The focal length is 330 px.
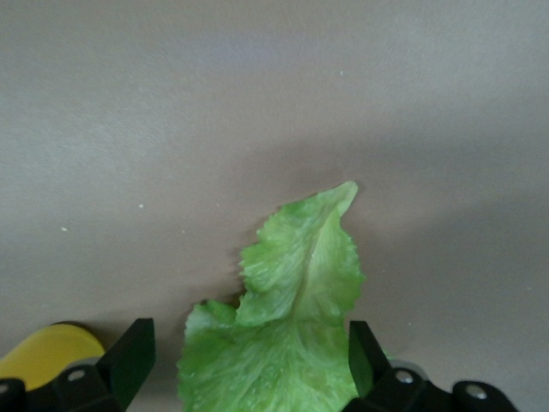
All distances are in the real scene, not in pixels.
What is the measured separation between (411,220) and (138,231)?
0.146m

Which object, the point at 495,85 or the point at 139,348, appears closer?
the point at 139,348

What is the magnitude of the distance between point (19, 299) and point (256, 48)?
7.29 inches

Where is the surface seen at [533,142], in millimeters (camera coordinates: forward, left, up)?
(173, -135, 34)

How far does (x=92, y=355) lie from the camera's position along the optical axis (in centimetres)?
17.5

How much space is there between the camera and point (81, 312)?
0.184 meters

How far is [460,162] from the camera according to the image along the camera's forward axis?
174 millimetres

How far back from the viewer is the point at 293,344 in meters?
0.180

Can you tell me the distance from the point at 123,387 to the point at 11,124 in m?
0.138

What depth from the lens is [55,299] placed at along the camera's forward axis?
0.597ft

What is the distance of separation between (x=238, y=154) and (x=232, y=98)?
0.092 feet

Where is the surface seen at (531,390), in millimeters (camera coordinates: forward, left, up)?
(202, -156, -112)

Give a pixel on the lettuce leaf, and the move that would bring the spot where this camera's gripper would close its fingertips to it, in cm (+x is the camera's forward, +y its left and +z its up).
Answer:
[292, 342], offset (1.6, -2.0, -1.4)

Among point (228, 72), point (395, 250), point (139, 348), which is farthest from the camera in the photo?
point (395, 250)

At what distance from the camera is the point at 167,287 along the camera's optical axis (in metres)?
0.182

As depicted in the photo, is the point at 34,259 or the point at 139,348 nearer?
the point at 139,348

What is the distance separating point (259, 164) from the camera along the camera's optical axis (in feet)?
0.561

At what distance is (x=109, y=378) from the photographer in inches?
4.43
